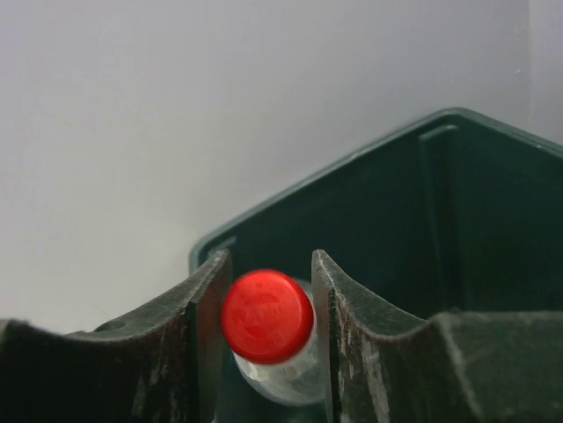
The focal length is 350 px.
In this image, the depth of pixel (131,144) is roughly 295 mm.
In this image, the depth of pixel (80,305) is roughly 349 mm.
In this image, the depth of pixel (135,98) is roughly 279 mm.
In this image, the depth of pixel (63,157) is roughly 284 mm.
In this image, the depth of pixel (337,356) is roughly 72 mm.
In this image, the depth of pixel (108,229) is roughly 323 mm.
